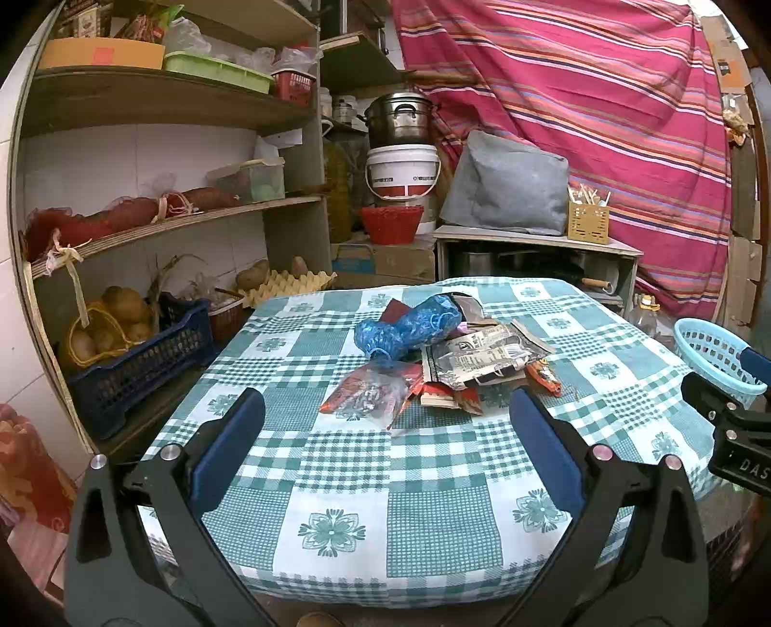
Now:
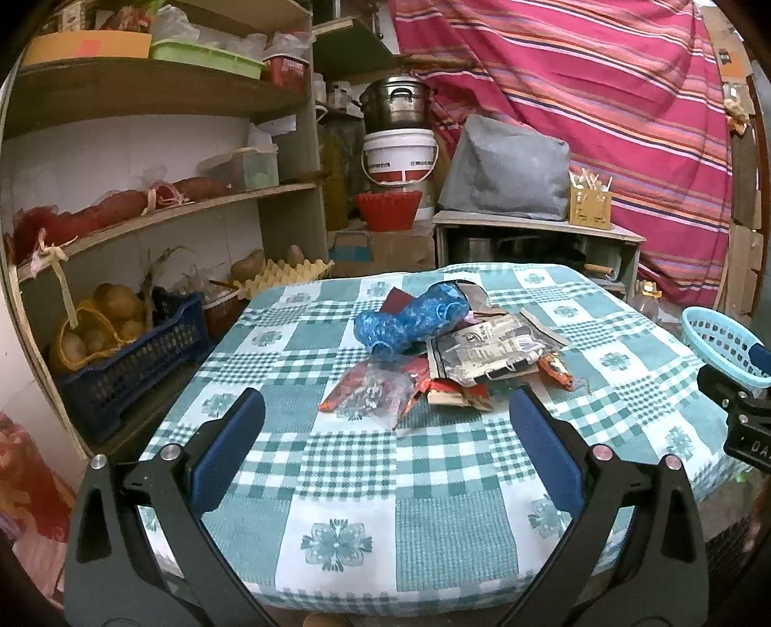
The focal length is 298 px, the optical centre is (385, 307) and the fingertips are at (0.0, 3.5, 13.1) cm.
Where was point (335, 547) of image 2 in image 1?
[330, 535]
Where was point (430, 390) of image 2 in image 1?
[423, 393]
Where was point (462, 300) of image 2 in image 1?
[455, 310]
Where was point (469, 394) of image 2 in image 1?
[459, 397]
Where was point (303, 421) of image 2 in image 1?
[304, 421]
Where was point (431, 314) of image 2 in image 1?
[425, 323]
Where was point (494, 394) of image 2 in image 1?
[485, 399]
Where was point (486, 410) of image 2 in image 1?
[476, 413]
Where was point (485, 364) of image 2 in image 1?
[474, 369]
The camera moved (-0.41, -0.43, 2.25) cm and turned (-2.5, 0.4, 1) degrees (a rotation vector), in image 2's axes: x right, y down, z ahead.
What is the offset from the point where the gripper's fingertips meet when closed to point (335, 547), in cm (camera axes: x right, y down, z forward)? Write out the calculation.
In image 1: (330, 535)
Lens distortion: too large to triangulate
Depth: about 15.0 cm
Right of the camera: about -3.4 cm
Down from the camera: about 16.2 cm
From the fingertips = (right, down, depth) - fingertips = (-3.4, 16.2, 15.0) - (0.0, 3.5, 13.1) = (-3.4, 12.7, 1.9) cm
If I closed now, would that point be between the fingertips? no
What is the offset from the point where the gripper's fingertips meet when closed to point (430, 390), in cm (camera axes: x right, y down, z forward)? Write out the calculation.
In image 1: (423, 393)
Lens distortion: small
Corrected for the turn = (423, 393) rotated by (2.5, -0.4, -1) degrees = (422, 378)
Shift in y = 378 - 390 = -12 px
Pixels from centre = 378 - 307 = 71 px
Depth = (focal length * move down - pixels from centre * move ahead) / shift = (298 * (-0.43) - 71 * 2.25) / (-12) = (-128.14 - 159.75) / (-12) = -287.89 / (-12) = 24.0 cm
Right of the camera: about 3.8 cm
Down from the camera: about 7.0 cm
From the fingertips = (right, down, depth) - fingertips = (3.8, 7.0, 24.0) - (0.0, 3.5, 13.1) = (3.8, 3.5, 10.9) cm
If I closed now, would that point be between the fingertips? no
